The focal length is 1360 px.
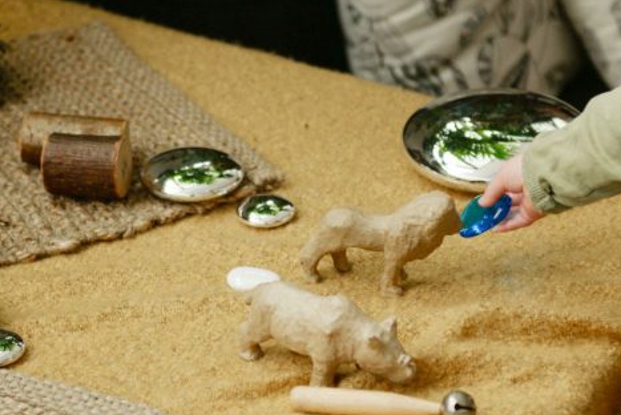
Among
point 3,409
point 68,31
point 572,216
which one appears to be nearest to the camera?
point 3,409

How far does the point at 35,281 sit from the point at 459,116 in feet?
1.56

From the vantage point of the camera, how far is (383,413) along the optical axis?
1.03 meters

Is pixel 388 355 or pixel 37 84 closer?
pixel 388 355

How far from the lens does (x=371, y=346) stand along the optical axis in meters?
1.04

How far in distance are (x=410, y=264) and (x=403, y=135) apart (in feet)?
0.68

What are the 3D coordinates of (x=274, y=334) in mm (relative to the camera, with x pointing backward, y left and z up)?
(-1073, 28, -100)

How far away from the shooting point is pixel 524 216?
1.15 metres

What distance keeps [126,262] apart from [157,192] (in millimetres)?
100

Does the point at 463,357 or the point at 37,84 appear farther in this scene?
the point at 37,84

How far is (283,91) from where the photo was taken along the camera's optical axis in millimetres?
1513

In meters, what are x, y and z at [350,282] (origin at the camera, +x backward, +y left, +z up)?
(-1.20, -0.03, -0.07)

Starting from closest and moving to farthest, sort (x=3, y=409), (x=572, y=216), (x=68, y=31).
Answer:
(x=3, y=409) < (x=572, y=216) < (x=68, y=31)

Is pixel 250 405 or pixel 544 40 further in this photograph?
pixel 544 40

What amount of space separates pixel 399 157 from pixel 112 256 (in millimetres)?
324

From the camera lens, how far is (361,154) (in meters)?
1.40

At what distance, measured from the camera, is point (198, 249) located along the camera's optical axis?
125 cm

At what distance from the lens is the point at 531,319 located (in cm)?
113

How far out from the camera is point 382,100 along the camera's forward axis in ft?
4.92

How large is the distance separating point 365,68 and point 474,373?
2.68 feet

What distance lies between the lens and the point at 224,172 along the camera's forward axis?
1.34 metres

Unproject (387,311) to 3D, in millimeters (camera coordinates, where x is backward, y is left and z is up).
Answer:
(-1157, -65, -88)

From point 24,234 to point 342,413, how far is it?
0.39 m
